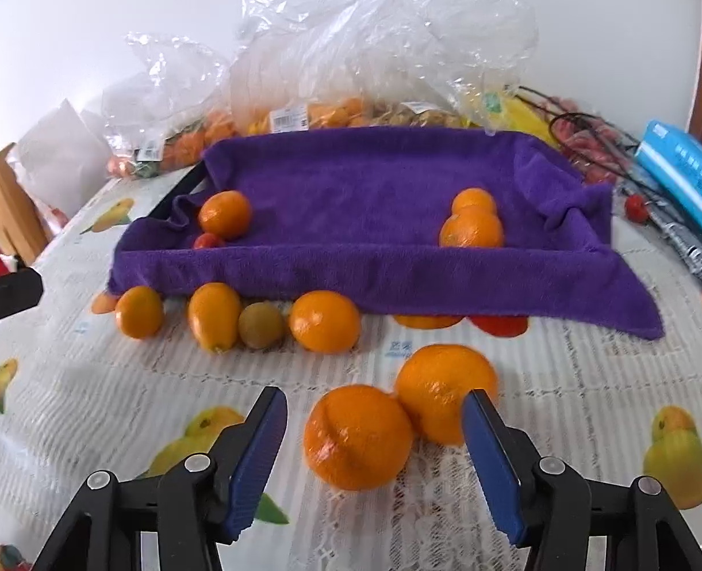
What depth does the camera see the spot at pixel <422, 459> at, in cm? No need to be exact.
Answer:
14cm
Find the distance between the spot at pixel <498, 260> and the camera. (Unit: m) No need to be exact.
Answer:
0.18m
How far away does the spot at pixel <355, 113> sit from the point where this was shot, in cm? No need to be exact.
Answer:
39cm
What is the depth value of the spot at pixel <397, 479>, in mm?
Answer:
133mm
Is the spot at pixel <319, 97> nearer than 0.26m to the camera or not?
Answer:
no
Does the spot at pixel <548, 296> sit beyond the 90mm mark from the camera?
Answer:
yes
